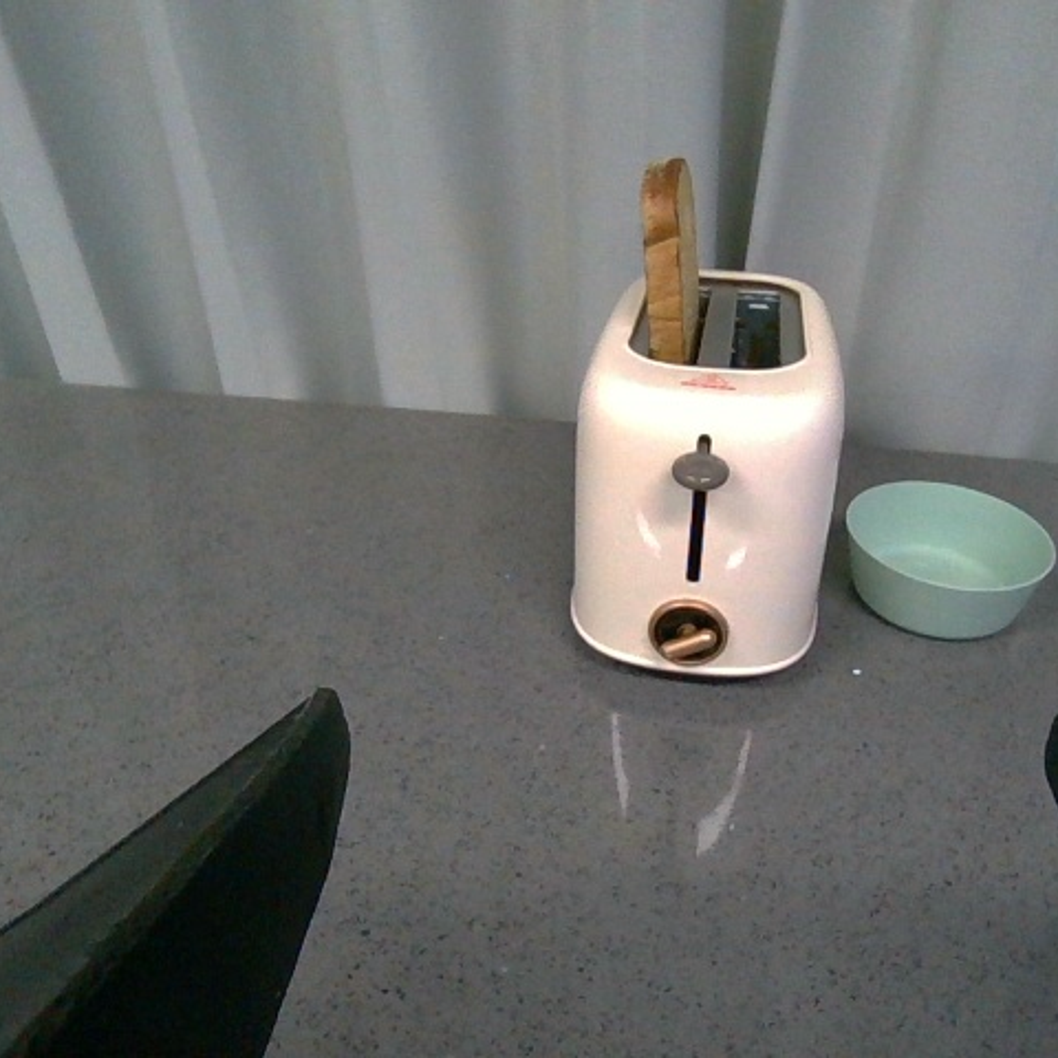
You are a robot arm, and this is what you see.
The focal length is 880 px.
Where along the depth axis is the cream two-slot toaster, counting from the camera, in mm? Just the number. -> 394
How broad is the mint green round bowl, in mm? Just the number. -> 116
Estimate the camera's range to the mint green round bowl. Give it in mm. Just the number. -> 564
